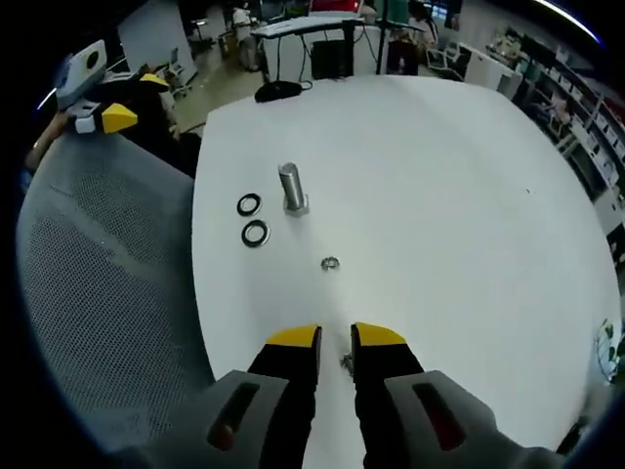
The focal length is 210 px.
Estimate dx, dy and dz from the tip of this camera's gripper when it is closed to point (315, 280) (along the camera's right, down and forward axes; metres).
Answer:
(-0.023, -0.005, 0.089)

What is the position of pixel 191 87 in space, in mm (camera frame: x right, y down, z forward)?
(-2911, -3156, 2856)

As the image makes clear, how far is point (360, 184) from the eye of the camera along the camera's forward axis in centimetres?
27.4

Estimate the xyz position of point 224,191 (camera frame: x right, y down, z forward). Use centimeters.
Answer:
(-15.5, -6.5, 27.9)

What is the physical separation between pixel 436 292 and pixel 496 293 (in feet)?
0.33

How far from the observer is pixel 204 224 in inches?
9.97

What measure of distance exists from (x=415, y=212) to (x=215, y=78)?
4.76 metres

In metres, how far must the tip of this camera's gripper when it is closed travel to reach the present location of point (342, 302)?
0.08

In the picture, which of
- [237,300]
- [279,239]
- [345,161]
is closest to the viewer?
[237,300]

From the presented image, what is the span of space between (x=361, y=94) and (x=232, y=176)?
1.155 ft

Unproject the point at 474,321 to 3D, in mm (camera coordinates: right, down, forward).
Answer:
(175, 105, 184)

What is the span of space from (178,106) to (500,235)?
4287 millimetres

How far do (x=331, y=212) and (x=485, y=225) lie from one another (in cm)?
23.1

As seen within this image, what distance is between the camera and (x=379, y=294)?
0.682 feet

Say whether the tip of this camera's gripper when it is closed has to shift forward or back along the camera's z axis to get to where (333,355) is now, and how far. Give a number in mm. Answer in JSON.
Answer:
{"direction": "forward", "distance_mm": 53}

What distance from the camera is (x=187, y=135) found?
686mm

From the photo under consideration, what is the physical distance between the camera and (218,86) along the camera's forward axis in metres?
2.56

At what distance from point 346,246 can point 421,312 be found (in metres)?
0.11

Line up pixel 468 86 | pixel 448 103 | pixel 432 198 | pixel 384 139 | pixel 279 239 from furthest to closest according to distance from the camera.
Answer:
pixel 468 86 → pixel 448 103 → pixel 384 139 → pixel 432 198 → pixel 279 239

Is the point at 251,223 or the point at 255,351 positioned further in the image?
the point at 251,223

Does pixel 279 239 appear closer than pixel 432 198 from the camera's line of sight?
Yes

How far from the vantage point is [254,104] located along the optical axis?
405mm

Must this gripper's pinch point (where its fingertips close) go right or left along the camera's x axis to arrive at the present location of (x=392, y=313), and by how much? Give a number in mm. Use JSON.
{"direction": "right", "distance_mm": 57}

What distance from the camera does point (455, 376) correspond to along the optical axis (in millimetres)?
157

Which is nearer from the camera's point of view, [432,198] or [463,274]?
[463,274]

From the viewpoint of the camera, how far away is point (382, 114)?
1.177 ft

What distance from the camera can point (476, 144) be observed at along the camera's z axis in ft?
1.08
